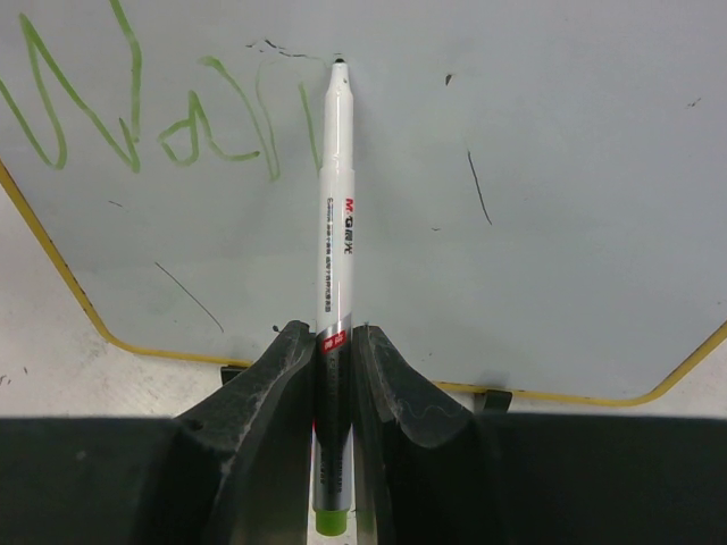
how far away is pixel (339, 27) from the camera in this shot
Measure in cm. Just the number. 13.2
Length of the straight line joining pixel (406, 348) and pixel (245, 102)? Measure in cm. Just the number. 14.8
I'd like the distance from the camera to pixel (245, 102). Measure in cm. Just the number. 15.1
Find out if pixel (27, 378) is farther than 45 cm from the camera No
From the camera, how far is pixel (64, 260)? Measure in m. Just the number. 0.220
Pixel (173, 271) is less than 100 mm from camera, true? No
